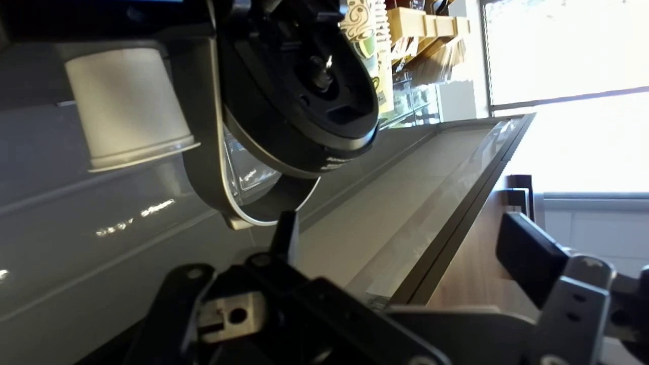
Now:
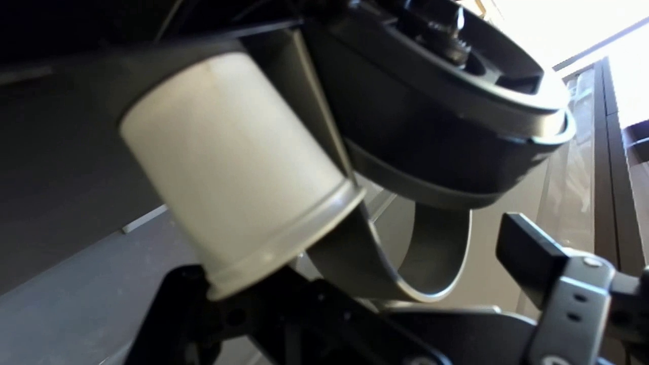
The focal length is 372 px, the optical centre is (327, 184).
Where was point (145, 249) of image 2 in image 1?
[70, 126]
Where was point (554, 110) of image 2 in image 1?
[353, 138]
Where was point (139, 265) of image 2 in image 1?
[60, 138]
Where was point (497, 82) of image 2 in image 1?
[337, 108]
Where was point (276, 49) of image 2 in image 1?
[196, 43]
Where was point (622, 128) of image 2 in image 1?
[504, 174]
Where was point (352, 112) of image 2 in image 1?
[233, 95]
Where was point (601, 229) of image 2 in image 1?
[438, 239]
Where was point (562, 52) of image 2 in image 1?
[520, 94]
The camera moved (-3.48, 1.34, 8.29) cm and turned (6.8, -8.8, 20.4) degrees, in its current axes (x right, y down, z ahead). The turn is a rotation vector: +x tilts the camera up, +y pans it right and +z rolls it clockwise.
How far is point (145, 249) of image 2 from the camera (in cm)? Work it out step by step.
Same point in image 1: (70, 126)
Lens distortion: small
With the camera's turn undone = (70, 126) rotated by (-6.8, 8.8, -20.4) degrees = (149, 248)
Parallax in x = 149 - 145 = 4 px, too small to triangulate
Estimated depth ≈ 37.4 cm
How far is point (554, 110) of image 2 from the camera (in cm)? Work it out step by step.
Same point in image 1: (353, 138)
Lens distortion: small
With the camera's turn undone = (353, 138) rotated by (-6.8, 8.8, -20.4) degrees = (400, 165)
Parallax in x = 400 - 554 = -154 px
Pixels from centre = 400 - 327 = 73 px
Depth = (focal length × move right - pixels from centre × move ahead) / parallax = (372 × (-3.48) - 73 × 8.29) / (-154) = (-1294.56 - 605.17) / (-154) = -1899.73 / (-154) = 12.3 cm
